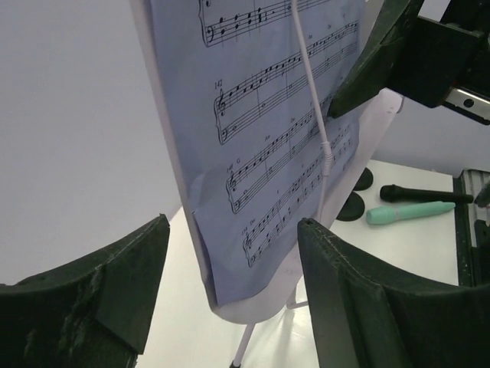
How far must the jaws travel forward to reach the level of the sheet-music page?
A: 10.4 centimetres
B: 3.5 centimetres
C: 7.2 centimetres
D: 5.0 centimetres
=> B
